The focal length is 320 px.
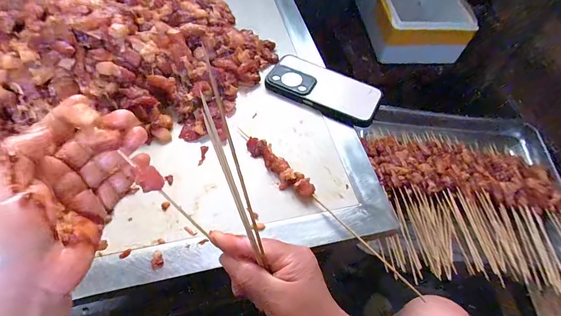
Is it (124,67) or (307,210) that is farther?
(124,67)

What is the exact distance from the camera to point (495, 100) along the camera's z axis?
70.9 centimetres

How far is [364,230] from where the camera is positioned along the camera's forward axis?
14.23 inches

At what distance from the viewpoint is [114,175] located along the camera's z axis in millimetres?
265

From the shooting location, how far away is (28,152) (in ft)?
0.660

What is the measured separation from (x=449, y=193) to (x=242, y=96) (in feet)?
1.368

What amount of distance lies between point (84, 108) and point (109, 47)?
21.4cm

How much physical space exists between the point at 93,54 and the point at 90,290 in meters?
0.279

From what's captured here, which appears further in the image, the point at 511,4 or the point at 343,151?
the point at 511,4

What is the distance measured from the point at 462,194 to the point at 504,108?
0.258 meters

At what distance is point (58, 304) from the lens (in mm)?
202

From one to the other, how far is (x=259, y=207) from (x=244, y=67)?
0.700 feet

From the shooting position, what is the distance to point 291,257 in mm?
276

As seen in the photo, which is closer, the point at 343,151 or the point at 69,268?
the point at 69,268

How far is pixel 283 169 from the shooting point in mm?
387

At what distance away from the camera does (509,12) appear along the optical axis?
67.5 centimetres

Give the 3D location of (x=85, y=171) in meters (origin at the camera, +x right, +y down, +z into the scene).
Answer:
(-0.154, 0.011, 0.249)

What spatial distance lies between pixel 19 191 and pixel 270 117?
0.306m

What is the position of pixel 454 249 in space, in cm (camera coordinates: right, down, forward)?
(29.0, 15.2, 52.5)

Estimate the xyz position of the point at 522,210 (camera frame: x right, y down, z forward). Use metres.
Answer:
(0.452, 0.099, 0.590)

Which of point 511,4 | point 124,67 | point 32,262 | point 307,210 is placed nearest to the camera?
point 32,262

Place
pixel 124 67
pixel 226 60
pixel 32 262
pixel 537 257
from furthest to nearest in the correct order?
pixel 537 257 → pixel 226 60 → pixel 124 67 → pixel 32 262

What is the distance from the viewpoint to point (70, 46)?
0.375m
